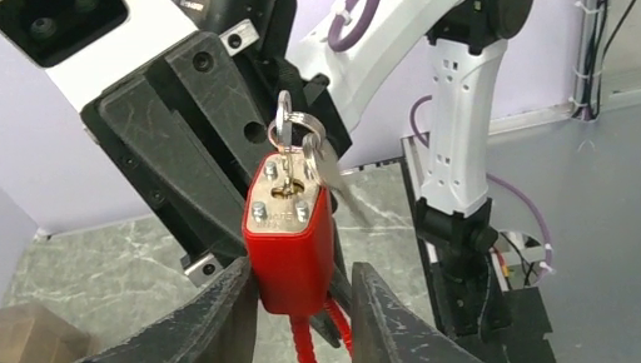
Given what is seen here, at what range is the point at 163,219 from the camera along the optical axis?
0.777 feet

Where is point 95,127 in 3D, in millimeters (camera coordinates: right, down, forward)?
(-86, -21, 209)

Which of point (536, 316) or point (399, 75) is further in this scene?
point (399, 75)

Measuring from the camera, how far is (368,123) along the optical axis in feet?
2.99

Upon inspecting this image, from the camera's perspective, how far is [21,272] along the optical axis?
952mm

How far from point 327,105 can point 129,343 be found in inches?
10.71

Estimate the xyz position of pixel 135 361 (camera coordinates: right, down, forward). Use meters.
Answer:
(-0.027, 0.026, 0.077)

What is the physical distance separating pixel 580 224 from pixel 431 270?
212 mm

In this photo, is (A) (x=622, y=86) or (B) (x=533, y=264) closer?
(B) (x=533, y=264)

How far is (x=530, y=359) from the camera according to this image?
0.61 meters

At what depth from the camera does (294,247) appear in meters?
0.13

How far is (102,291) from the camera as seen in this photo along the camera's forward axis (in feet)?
2.86

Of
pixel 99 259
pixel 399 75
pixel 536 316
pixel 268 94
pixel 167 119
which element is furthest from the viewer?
pixel 99 259

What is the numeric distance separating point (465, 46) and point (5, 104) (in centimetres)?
72.1

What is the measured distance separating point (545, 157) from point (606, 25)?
0.666 feet

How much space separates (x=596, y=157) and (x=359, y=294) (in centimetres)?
80.5

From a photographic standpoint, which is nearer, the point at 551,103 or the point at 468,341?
the point at 468,341

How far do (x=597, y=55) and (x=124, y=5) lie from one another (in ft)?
2.53

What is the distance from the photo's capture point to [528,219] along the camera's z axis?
753mm

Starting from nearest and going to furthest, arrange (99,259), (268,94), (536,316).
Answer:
(268,94), (536,316), (99,259)

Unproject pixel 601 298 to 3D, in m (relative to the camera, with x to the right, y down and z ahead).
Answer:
(0.341, 0.142, 0.641)

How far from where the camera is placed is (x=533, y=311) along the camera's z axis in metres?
0.65

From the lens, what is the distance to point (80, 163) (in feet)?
3.09
